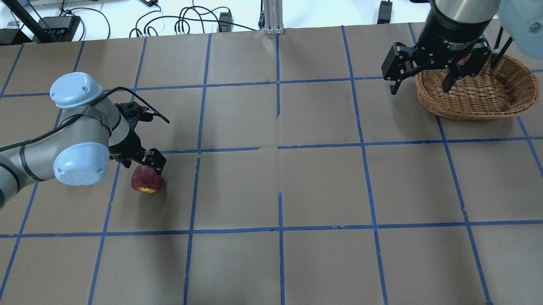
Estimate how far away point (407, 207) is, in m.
0.794
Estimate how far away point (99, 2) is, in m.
1.310
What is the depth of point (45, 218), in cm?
83.2
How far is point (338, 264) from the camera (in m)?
0.742
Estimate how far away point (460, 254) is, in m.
0.740
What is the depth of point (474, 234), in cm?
75.5
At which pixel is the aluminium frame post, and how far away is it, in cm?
(273, 10), 97.4 cm
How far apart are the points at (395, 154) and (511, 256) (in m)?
0.366
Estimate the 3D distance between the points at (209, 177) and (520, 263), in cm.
82.3
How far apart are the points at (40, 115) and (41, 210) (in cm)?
34.2
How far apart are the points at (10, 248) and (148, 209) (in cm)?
37.6
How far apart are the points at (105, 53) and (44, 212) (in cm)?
58.9
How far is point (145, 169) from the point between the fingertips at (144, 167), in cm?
0.7
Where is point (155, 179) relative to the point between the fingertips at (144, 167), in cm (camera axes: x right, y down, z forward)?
2.4, 3.3, 1.5
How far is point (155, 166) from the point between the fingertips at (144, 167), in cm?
7.3
